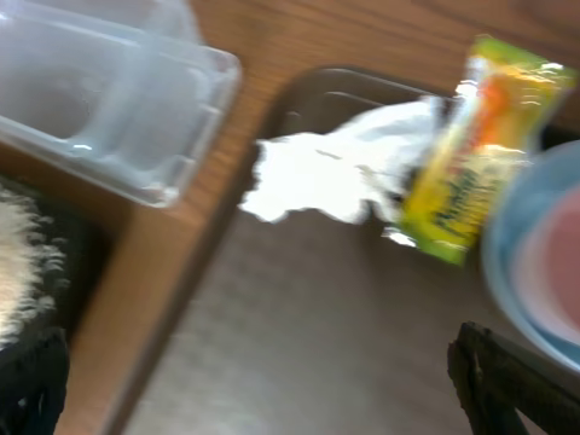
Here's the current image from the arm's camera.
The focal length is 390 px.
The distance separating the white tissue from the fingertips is 177 mm.
